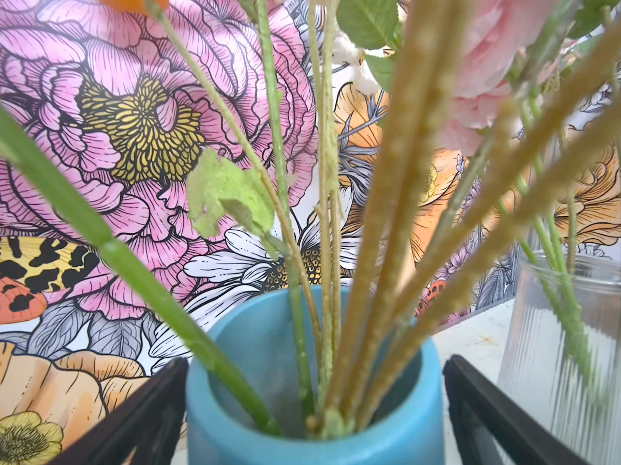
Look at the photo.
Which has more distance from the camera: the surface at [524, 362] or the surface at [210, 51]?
the surface at [210, 51]
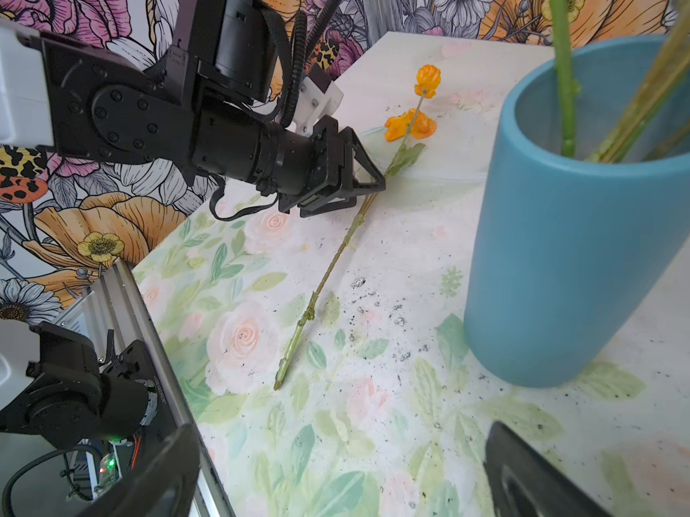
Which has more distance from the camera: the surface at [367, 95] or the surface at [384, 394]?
the surface at [367, 95]
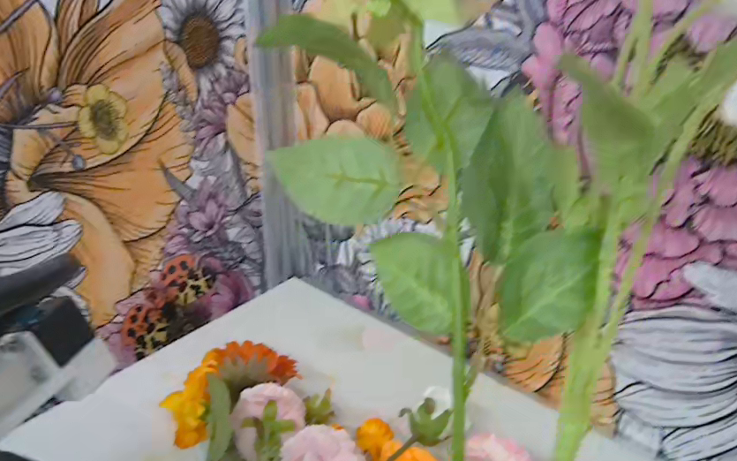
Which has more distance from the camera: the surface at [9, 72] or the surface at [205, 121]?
the surface at [205, 121]
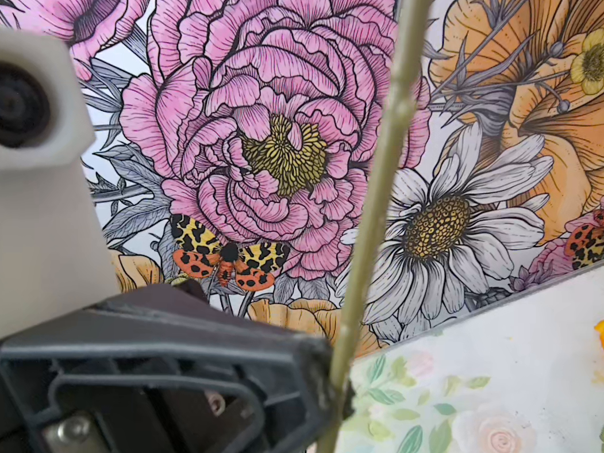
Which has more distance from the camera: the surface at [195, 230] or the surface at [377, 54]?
the surface at [195, 230]
